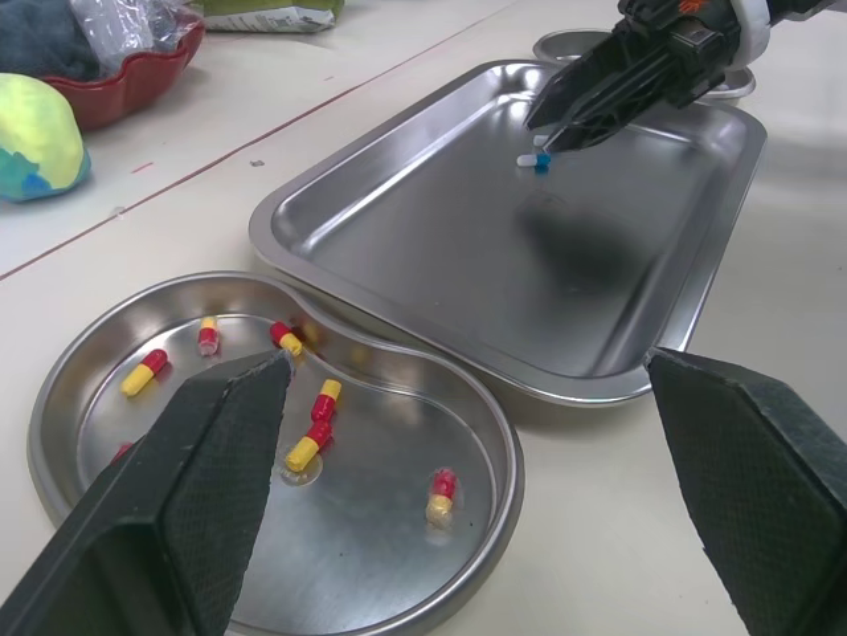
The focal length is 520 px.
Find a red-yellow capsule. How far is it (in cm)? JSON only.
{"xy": [154, 361], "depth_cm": 21.1}
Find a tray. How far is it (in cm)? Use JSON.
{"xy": [545, 278], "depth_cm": 26.1}
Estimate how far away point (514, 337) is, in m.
0.23
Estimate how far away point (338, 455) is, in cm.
18.9
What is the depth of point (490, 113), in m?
0.40
